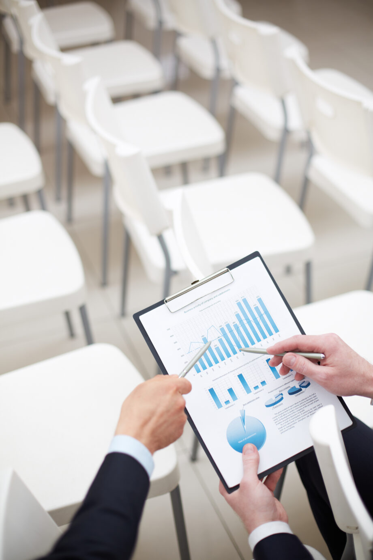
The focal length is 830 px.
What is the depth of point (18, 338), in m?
2.307
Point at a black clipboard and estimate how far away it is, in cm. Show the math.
Location: (197, 296)
Opposite edges: (193, 283), (275, 469)
Apparent size = √((275 − 193)² + (469 − 283)²) = 203 px
Real size ≈ 31.5 cm
Distance from the camera = focal length × real size ÷ apparent size = 830 × 31.5 ÷ 203 = 128.8 cm
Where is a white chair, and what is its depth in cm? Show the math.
Location: (138, 127)
Opposite edges: (61, 112), (224, 145)
Apparent size = √((224 − 61)² + (145 − 112)²) = 166 px
Real size ≈ 46.5 cm
Distance from the camera = focal length × real size ÷ apparent size = 830 × 46.5 ÷ 166 = 232.5 cm
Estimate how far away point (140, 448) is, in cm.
117.9
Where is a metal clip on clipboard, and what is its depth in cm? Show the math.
Location: (199, 289)
Opposite edges: (166, 306), (231, 273)
Apparent size = √((231 − 166)² + (306 − 273)²) = 73 px
Real size ≈ 11.2 cm
Distance from the camera = focal length × real size ÷ apparent size = 830 × 11.2 ÷ 73 = 127.3 cm
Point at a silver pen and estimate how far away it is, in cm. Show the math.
Location: (303, 354)
Opposite edges: (238, 348), (324, 356)
Apparent size = √((324 − 238)² + (356 − 348)²) = 86 px
Real size ≈ 13.3 cm
Distance from the camera = focal length × real size ÷ apparent size = 830 × 13.3 ÷ 86 = 128.4 cm
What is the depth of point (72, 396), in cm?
152.2
